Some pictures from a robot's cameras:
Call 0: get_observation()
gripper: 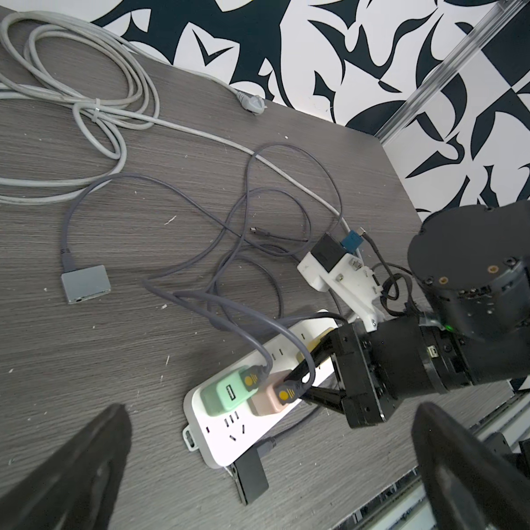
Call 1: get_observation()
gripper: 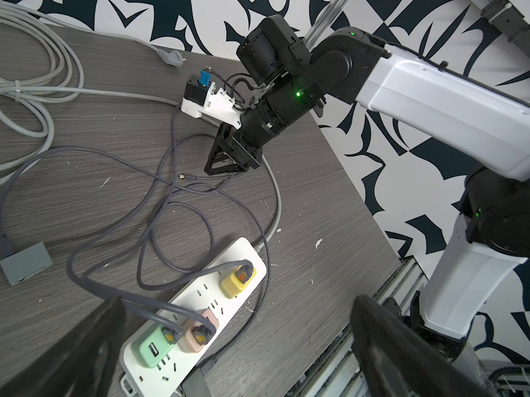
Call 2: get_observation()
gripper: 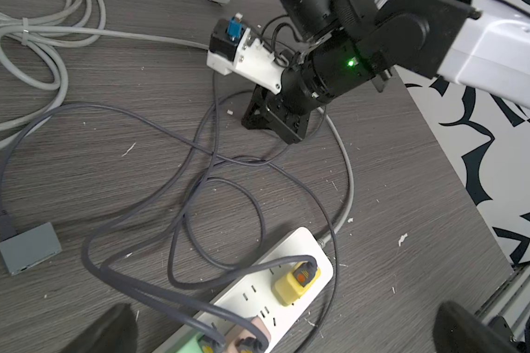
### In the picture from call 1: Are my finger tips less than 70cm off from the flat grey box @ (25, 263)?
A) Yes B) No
A

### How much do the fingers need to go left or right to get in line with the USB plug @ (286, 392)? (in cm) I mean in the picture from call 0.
Right 1.9cm.

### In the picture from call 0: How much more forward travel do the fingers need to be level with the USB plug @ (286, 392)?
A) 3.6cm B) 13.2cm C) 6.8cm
B

